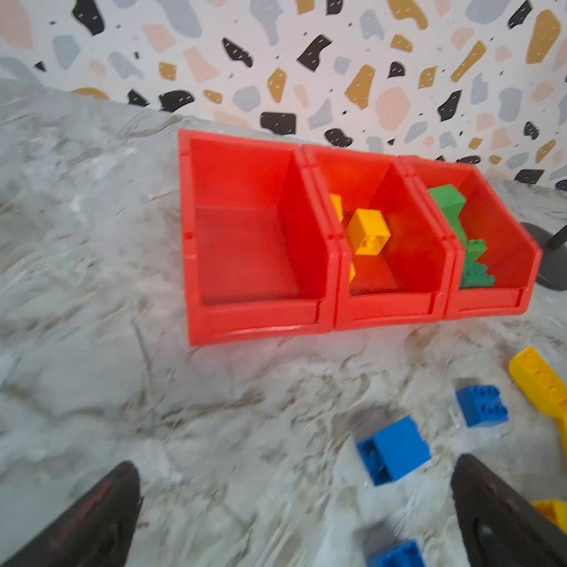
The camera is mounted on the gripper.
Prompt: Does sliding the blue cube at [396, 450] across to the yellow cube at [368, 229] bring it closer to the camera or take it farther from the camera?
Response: farther

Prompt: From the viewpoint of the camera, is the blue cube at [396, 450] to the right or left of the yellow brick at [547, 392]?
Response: left

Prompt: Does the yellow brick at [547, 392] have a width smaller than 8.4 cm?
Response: yes

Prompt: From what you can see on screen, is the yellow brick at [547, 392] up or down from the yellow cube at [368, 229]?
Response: down

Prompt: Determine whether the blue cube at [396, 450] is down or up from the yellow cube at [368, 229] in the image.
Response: down

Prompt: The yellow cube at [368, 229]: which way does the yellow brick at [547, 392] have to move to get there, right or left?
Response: left

